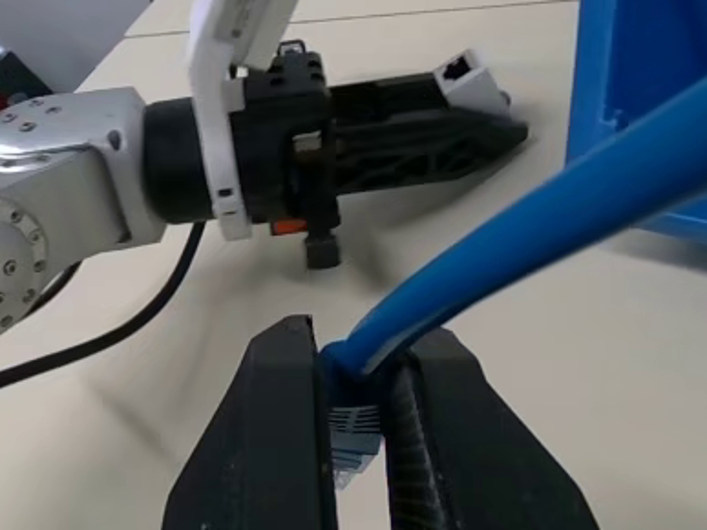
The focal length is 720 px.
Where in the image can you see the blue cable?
(569, 181)

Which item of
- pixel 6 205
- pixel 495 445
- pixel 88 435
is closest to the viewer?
pixel 495 445

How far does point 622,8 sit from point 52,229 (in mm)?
195

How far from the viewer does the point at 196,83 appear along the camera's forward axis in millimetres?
241

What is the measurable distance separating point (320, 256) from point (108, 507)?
13.5 cm

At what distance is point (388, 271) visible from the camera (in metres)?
0.287

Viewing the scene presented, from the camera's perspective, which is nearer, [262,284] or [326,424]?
[326,424]

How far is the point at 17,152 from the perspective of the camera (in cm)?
24.7

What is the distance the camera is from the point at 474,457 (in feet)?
0.221

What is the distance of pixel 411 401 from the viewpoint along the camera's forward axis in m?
0.074

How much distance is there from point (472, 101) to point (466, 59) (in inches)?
0.66

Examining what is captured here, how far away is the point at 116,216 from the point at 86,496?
122 mm

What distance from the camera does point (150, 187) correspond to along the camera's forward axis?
0.266 m

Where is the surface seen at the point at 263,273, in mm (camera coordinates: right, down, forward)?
(-41, 4, 327)

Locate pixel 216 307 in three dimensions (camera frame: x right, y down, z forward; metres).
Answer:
(-0.064, 0.020, 0.328)

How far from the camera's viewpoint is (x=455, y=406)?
7.3 cm

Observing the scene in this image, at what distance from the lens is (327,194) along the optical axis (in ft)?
0.875

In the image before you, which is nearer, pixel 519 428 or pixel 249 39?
pixel 519 428
